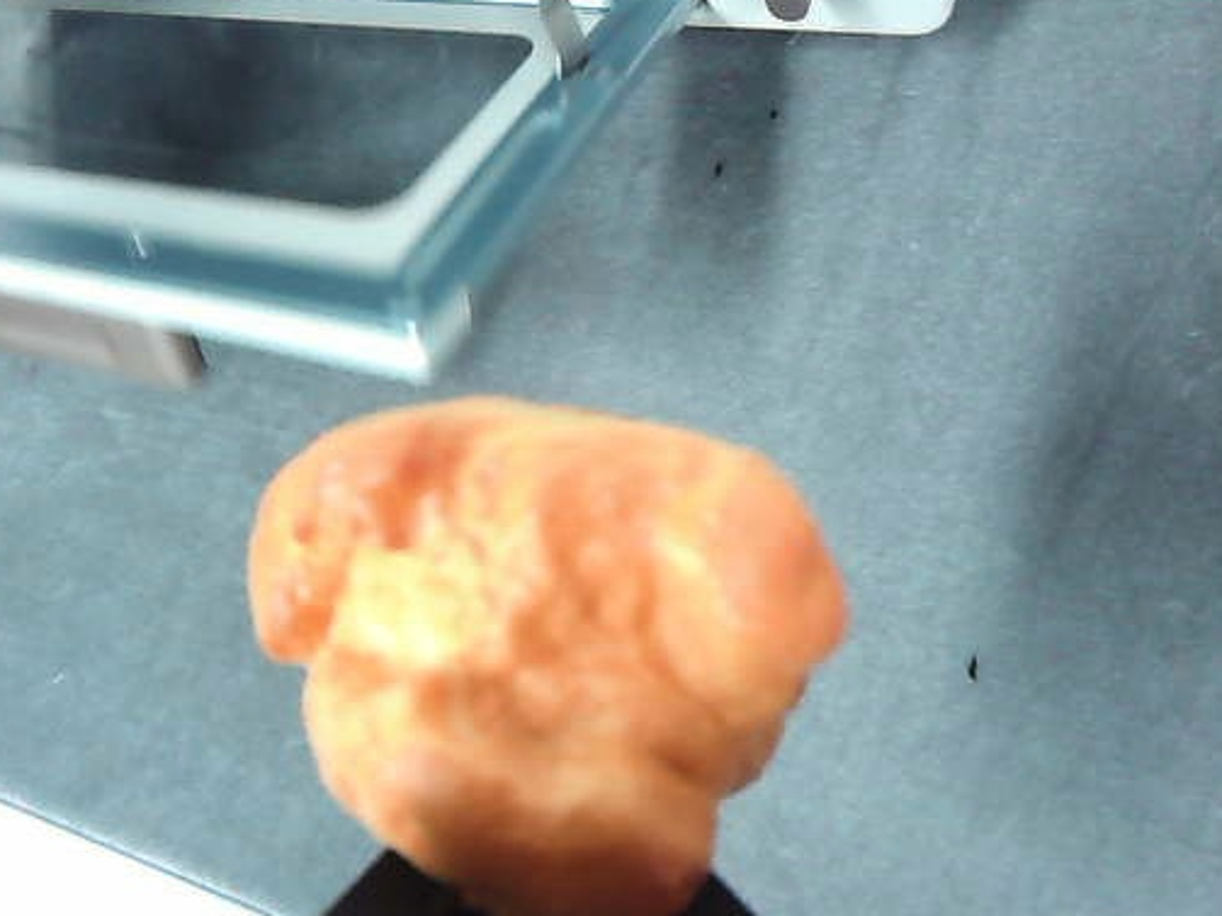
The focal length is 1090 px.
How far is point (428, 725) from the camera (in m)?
0.085
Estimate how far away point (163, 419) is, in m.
0.391
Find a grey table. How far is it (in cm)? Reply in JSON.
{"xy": [999, 450], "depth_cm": 29.1}
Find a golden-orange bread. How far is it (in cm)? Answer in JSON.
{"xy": [538, 647], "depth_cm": 8.6}
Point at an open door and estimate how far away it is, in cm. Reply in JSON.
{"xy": [224, 283], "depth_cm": 21.8}
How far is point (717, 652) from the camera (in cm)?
8.6
